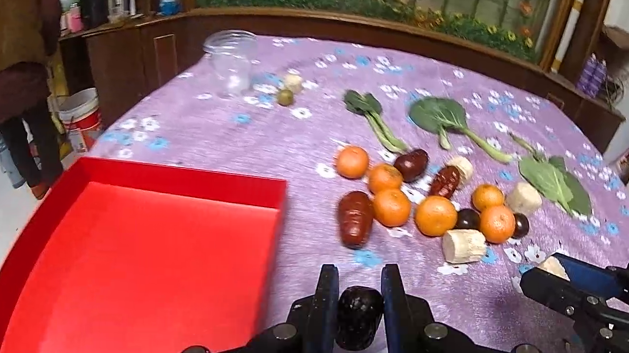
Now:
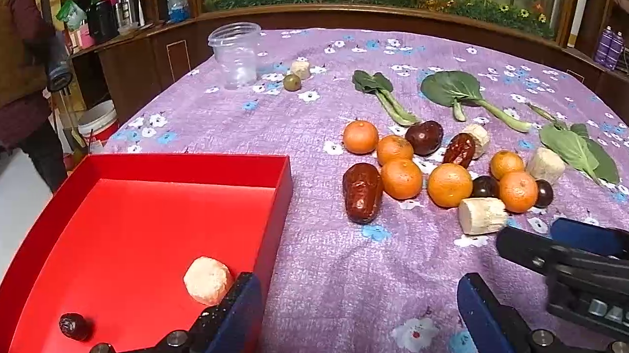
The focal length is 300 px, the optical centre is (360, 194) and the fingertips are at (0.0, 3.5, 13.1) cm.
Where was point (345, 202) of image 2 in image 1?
[338, 228]
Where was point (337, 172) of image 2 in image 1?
[329, 196]
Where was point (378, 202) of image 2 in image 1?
[369, 229]
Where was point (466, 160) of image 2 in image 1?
[451, 191]
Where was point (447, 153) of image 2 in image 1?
[434, 184]
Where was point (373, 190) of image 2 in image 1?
[366, 218]
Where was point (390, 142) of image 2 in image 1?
[381, 171]
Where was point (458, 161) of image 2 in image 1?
[443, 192]
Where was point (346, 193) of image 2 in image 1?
[339, 219]
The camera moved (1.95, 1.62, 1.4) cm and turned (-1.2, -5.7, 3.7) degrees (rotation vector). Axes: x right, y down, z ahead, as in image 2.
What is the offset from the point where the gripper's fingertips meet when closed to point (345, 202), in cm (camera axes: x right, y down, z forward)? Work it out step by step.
Same point in image 1: (338, 228)
Lens distortion: small
Corrected for the turn = (338, 228) rotated by (1.2, 5.7, -3.7) degrees = (370, 222)
Parallax in x = 370 - 345 = 25 px
Pixels from centre = 370 - 360 = 10 px
Depth = (focal length * move right - pixels from centre * move ahead) / parallax = (300 * 1.95 - 10 * 1.4) / 25 = (585 - 14) / 25 = 571 / 25 = 22.8 cm
Right of the camera = (x - centre x) * depth / focal length = (345 - 360) * 22.8 / 300 = -1.1 cm
Down from the camera = (y - centre y) * depth / focal length = (202 - 194) * 22.8 / 300 = 0.6 cm
Offset = (right, down, depth) - fingertips = (-1.1, 0.6, 22.8) - (0.0, 3.5, 13.1) = (-1.1, -2.9, 9.7) cm
Would closing now pinch that exact spot? no
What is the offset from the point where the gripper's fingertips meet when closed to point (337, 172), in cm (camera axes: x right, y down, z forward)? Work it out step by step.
Same point in image 1: (329, 196)
Lens distortion: small
Corrected for the turn = (329, 196) rotated by (1.2, 5.7, -3.7) degrees = (359, 191)
Parallax in x = 359 - 337 = 22 px
Pixels from centre = 359 - 360 = -1 px
Depth = (focal length * move right - pixels from centre * move ahead) / parallax = (300 * 1.95 - (-1) * 1.4) / 22 = (585 - (-1.4)) / 22 = 586.4 / 22 = 26.7 cm
Right of the camera = (x - centre x) * depth / focal length = (337 - 360) * 26.7 / 300 = -2.0 cm
Down from the camera = (y - centre y) * depth / focal length = (172 - 194) * 26.7 / 300 = -2.0 cm
Offset = (right, down, depth) - fingertips = (-2.0, -2.0, 26.7) - (0.0, 3.5, 13.1) = (-2.0, -5.5, 13.6) cm
Would closing now pinch that exact spot? no
